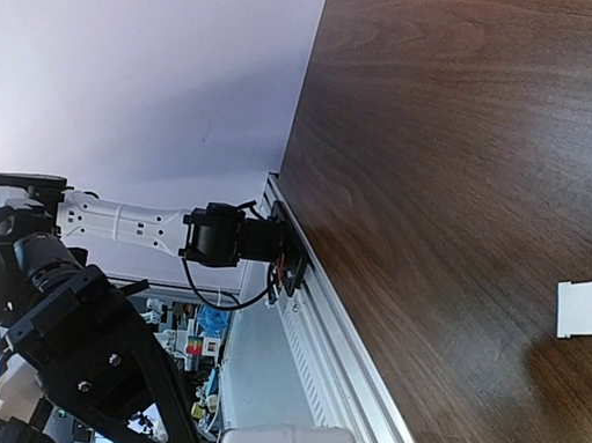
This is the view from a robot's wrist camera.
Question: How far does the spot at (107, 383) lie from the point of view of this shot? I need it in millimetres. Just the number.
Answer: 167

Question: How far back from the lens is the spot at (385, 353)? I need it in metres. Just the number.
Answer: 0.305

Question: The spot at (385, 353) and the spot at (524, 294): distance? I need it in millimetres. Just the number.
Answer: 146

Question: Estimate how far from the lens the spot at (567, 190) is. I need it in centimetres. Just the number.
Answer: 16.7

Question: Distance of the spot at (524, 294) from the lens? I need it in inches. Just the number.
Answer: 7.3

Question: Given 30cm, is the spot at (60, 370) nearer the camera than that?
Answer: Yes.

